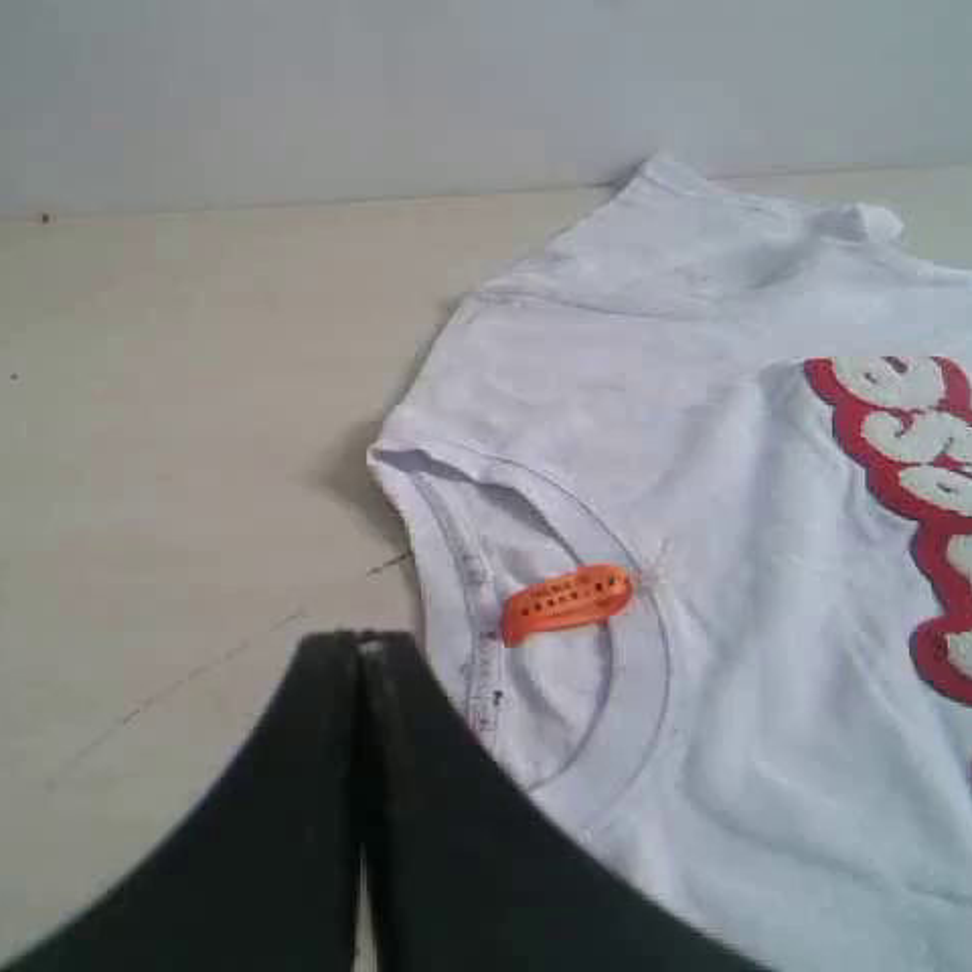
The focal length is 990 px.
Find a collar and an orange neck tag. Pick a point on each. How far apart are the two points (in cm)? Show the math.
Collar: pixel (462, 586), depth ≈ 37.4 cm
Orange neck tag: pixel (570, 602), depth ≈ 35.1 cm
Difference across the image ≈ 3.5 cm
Depth difference = 37.4 − 35.1 = 2.3 cm
Distance = √(difference across the image² + depth difference²) = √(3.5² + 2.3²) = 4.2 cm
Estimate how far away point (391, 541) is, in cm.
39.9
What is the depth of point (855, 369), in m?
0.466
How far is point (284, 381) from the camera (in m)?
0.503
